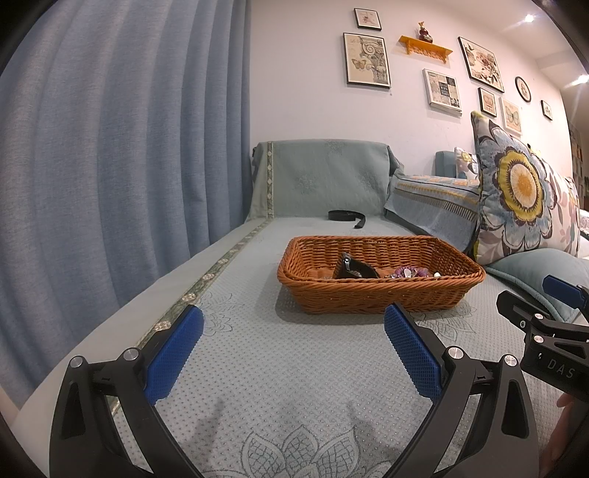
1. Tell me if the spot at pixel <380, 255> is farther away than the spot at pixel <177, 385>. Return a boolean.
True
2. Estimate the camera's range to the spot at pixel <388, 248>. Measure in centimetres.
40.0
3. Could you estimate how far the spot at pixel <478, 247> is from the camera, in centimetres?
40.7
